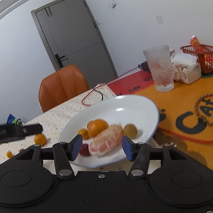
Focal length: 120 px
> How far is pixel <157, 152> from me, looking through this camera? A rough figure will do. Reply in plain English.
The camera sees pixel <157, 152> at a depth of 0.08 m.
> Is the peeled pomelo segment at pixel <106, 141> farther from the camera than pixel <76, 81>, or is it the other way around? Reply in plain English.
Between the peeled pomelo segment at pixel <106, 141> and pixel <76, 81>, the object deeper in the scene is pixel <76, 81>.
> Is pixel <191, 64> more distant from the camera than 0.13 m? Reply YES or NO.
YES.
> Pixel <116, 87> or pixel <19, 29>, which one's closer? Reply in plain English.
In the depth comparison of pixel <19, 29> and pixel <116, 87>, the closer one is pixel <116, 87>.
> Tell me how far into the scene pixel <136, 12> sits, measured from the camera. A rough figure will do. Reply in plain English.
From the look of it, pixel <136, 12> is 0.73 m from the camera.
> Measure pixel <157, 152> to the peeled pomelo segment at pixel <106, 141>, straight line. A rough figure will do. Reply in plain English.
From pixel <157, 152> to the peeled pomelo segment at pixel <106, 141> it is 0.13 m.
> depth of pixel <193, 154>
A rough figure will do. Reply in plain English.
From where the picture was taken, pixel <193, 154> is about 0.14 m away.
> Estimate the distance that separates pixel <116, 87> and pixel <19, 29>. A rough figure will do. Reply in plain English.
distance from pixel <116, 87> to pixel <19, 29> is roughly 2.07 m
